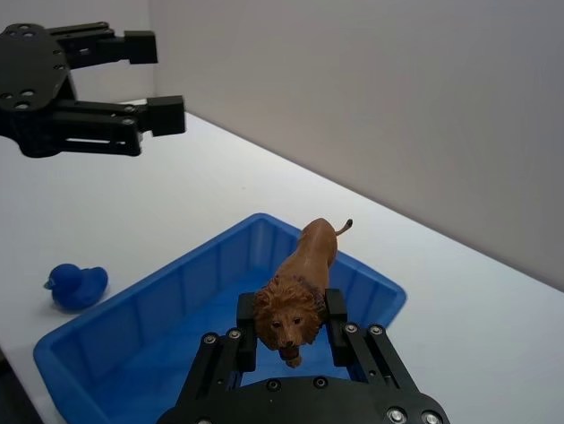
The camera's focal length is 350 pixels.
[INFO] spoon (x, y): No spoon in this image.
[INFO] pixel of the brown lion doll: (x=304, y=266)
